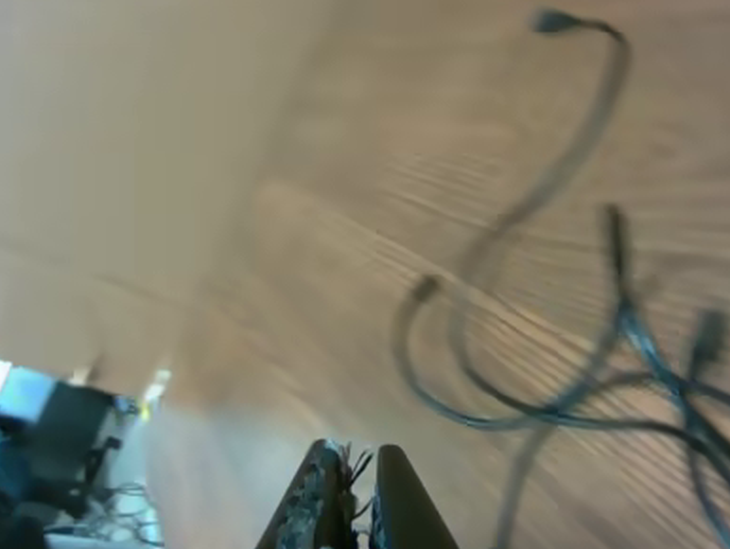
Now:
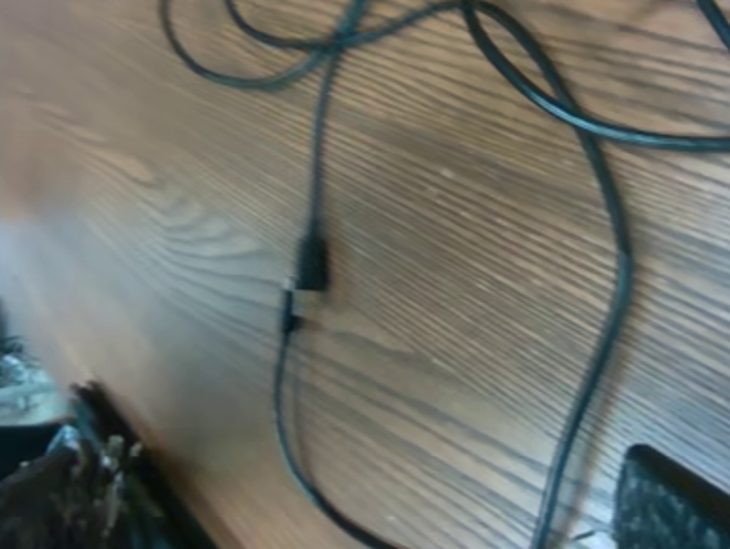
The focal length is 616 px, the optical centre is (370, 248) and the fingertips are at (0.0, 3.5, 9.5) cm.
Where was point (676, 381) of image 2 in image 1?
out of view
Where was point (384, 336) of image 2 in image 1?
out of view
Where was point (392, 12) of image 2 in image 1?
[609, 411]
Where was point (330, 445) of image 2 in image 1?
out of view
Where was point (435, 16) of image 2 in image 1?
[651, 433]
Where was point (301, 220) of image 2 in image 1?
out of view
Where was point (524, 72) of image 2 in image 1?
out of view
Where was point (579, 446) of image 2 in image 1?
out of view
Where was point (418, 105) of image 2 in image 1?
[621, 505]
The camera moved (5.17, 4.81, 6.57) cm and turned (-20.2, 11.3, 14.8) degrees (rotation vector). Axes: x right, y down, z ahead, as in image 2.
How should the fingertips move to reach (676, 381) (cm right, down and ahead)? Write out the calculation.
Same point in image 1: out of view, so can't triangulate
Depth ≈ 19.8 cm
Right of the camera = (x - centre x) * depth / focal length = (676 - 370) * 19.8 / 616 = 9.8 cm
Down from the camera = (y - centre y) * depth / focal length = (381 - 248) * 19.8 / 616 = 4.3 cm
From the fingertips = (right, down, depth) - fingertips = (9.8, 4.3, 19.8) - (0.0, 3.5, 9.5) = (9.8, 0.8, 10.3) cm
Would the fingertips close on that exact spot? no
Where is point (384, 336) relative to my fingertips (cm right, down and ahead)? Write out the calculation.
Same point in image 1: out of view, so can't triangulate
Depth ≈ 28.8 cm
Right of the camera = (x - centre x) * depth / focal length = (384 - 370) * 28.8 / 616 = 0.7 cm
Down from the camera = (y - centre y) * depth / focal length = (336 - 248) * 28.8 / 616 = 4.1 cm
From the fingertips = (right, down, depth) - fingertips = (0.7, 4.1, 28.8) - (0.0, 3.5, 9.5) = (0.7, 0.6, 19.3) cm
Would the fingertips close on that exact spot? no
